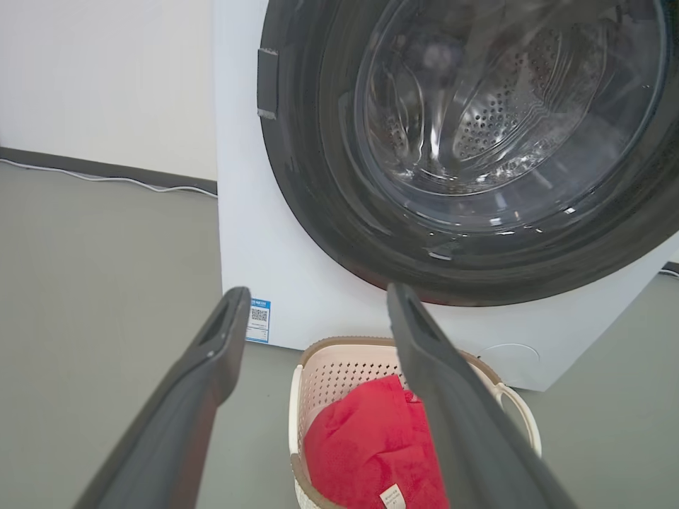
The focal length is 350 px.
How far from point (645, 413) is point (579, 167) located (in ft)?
2.017

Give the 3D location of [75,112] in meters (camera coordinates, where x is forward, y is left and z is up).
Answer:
(1.130, 0.887, 0.479)

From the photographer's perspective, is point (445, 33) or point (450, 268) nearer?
point (445, 33)

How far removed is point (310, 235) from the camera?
477 mm

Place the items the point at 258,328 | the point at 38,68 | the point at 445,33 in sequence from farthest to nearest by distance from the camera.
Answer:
the point at 38,68 > the point at 258,328 > the point at 445,33

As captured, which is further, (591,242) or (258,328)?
(258,328)

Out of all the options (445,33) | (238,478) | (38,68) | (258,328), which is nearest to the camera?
(445,33)

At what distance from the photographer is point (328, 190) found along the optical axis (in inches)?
17.92

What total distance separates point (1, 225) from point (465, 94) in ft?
3.693

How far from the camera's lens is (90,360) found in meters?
0.603

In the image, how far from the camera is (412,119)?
44.8 centimetres

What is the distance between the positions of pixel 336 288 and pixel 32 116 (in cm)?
130.4

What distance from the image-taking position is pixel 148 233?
94.3 centimetres

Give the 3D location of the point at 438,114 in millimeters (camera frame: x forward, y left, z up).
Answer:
(444, -123, 173)

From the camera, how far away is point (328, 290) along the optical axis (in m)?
0.575

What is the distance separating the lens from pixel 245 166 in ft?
1.550

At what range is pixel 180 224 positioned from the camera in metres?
1.012

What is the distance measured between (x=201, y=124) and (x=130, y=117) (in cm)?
25.1

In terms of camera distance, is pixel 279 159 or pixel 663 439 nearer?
pixel 279 159

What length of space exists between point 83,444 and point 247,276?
355 millimetres

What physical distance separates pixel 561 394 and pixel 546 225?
0.459 metres

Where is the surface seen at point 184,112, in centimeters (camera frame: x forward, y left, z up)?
(110.2, 49.4, 45.4)

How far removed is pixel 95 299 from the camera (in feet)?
2.377
